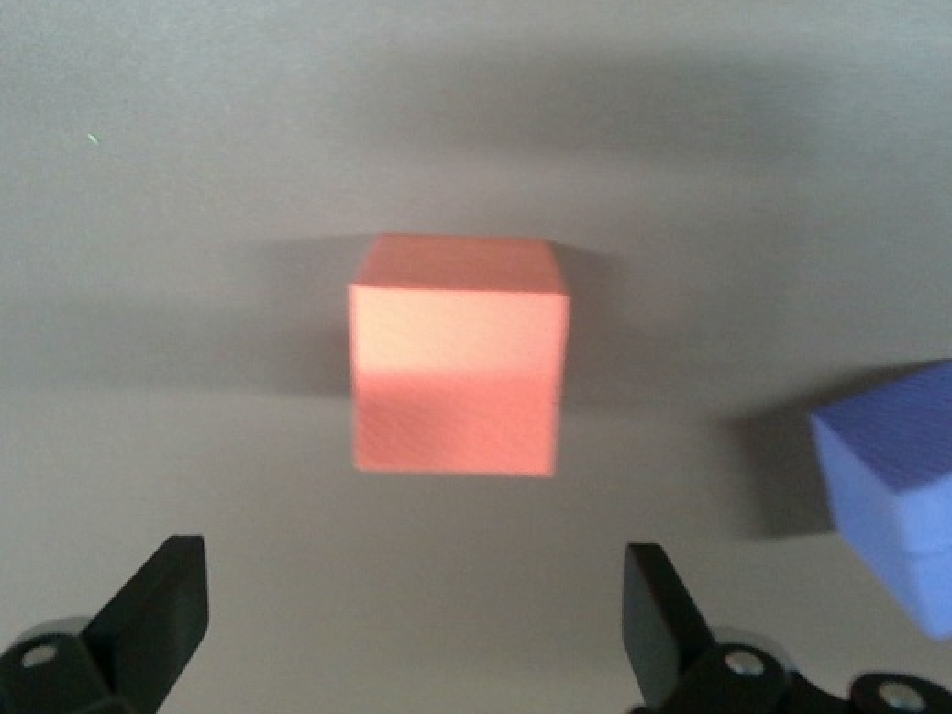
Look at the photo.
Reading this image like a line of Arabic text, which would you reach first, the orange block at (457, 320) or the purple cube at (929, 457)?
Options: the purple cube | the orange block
the purple cube

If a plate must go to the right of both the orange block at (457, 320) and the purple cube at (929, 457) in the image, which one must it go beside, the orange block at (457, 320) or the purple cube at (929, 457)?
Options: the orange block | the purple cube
the purple cube

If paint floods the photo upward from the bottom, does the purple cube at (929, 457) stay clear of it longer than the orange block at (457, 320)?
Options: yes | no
no

